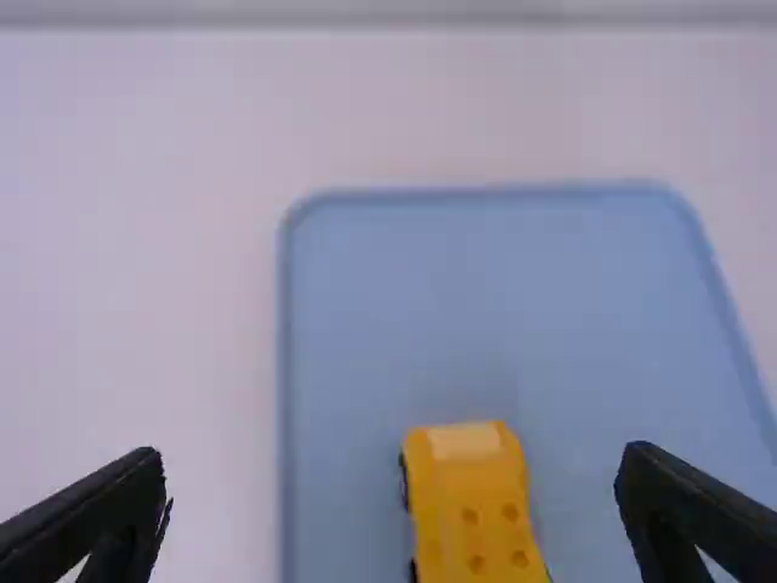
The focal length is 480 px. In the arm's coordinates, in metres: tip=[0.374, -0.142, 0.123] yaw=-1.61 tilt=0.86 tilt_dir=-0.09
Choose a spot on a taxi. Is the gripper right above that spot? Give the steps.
Taxi: pixel (474, 510)
Going straight down, the gripper lands at: (377, 489)
Offset right in the picture ≈ 0.038 m
Offset up in the picture ≈ -0.010 m
Picture right, in the arm's axes = (cos(yaw), sin(yaw)) = (cos(-1.61), sin(-1.61)) = (-0.039, -0.999)
Picture up, in the arm's axes = (-sin(yaw), cos(yaw)) = (0.999, -0.039)
Move = offset right × picture right + offset up × picture up = 0.038 × (-0.039, -0.999) + (-0.010) × (0.999, -0.039) = (-0.011, -0.038) m
Goal = tip + move = (0.374, -0.142) + (-0.011, -0.038) = (0.363, -0.180) m
Distance to move = √((-0.011)² + (-0.038)²) = 0.040 m
Lined up (within 0.02 m)? 0.040 ≥ 0.02, so no
